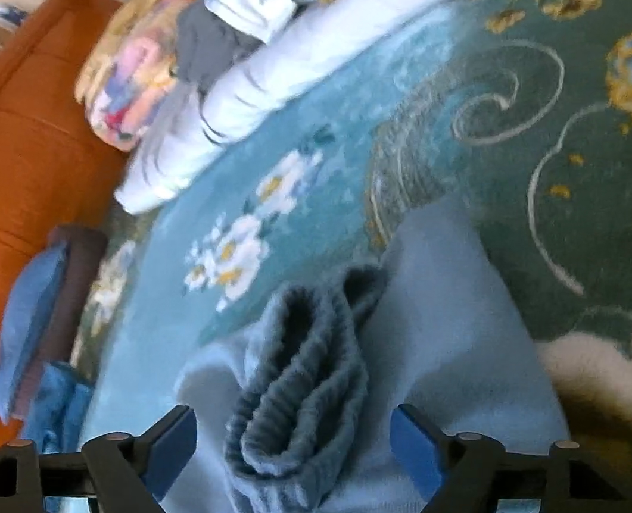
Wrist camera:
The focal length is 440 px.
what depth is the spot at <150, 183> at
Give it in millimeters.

Its depth is about 627 millimeters.

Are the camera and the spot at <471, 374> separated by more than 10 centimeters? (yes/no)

yes

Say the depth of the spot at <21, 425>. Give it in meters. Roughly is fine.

Close to 0.86 meters.

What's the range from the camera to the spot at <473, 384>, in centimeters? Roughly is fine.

It's roughly 13 centimeters from the lens.

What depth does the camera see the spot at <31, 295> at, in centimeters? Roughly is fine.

Its depth is about 82 centimeters.

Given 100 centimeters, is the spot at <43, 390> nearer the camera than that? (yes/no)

yes

